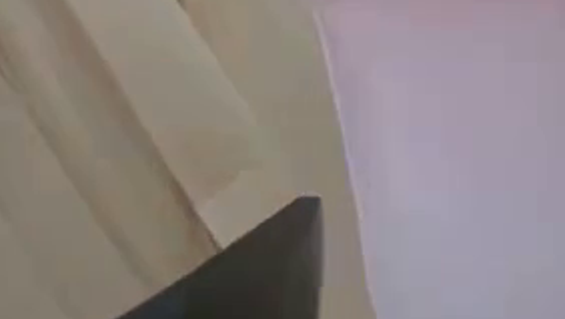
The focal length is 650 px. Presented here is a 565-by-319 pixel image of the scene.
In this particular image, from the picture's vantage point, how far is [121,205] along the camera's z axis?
0.905 ft

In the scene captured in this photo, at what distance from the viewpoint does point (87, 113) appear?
0.898ft

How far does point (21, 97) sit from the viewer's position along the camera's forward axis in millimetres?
290

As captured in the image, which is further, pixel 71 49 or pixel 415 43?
pixel 71 49

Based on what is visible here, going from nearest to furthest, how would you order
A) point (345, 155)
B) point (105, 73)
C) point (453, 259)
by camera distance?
point (453, 259) < point (345, 155) < point (105, 73)

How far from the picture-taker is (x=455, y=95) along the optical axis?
18.4cm

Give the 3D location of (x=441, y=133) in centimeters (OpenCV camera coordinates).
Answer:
(4.7, -0.8, 18.8)

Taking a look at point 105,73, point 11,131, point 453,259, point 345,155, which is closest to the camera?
point 453,259

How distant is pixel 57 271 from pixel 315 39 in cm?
16.2

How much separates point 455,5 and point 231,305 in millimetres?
134

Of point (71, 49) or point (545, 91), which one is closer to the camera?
point (545, 91)

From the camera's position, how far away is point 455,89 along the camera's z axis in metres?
0.183

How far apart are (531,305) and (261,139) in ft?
0.349

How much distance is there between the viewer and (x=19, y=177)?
0.992 feet

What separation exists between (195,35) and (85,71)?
0.055 metres

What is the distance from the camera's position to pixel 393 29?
18.6 cm

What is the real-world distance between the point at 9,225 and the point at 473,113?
0.717 feet

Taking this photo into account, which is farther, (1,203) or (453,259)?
(1,203)

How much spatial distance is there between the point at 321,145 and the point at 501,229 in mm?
67

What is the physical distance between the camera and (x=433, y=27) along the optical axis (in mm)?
183

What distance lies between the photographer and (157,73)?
0.251m

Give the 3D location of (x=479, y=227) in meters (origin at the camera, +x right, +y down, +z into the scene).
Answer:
(0.059, 0.021, 0.191)

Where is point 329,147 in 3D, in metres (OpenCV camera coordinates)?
(0.017, -0.004, 0.222)
